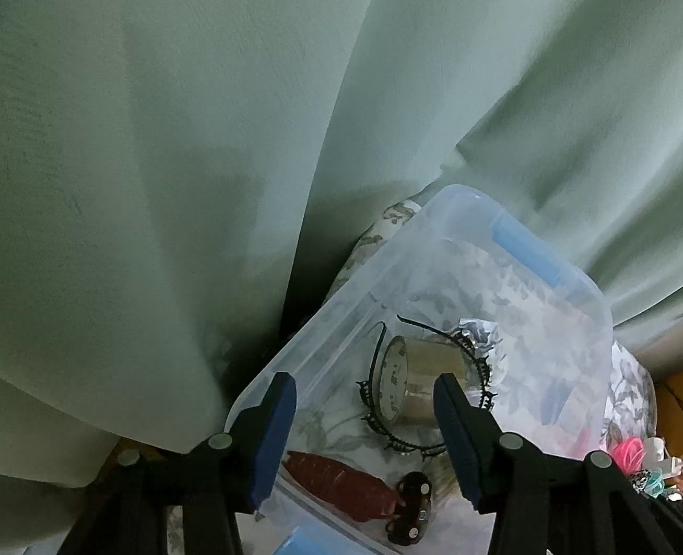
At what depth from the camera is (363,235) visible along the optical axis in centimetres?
45.7

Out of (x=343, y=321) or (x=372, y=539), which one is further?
(x=372, y=539)

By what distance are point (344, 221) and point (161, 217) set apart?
30.3 cm

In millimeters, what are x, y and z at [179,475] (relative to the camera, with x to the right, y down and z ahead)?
(-43, 50, 63)

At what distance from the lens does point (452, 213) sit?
0.909 ft

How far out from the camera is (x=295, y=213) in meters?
0.311

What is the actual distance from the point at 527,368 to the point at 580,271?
0.170m

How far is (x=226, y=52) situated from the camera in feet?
0.383

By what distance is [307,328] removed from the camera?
15.9 centimetres

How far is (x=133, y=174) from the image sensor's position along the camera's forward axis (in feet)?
0.402

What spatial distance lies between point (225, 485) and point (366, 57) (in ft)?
1.082

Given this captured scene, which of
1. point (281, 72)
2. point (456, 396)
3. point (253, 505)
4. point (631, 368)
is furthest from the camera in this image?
point (631, 368)

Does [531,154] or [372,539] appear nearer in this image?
[372,539]

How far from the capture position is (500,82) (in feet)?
0.919

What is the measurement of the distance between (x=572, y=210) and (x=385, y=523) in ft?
1.383

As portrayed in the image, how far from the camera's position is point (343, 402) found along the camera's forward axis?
29.7cm

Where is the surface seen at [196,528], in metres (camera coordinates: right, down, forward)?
(-0.032, 0.051, 0.046)
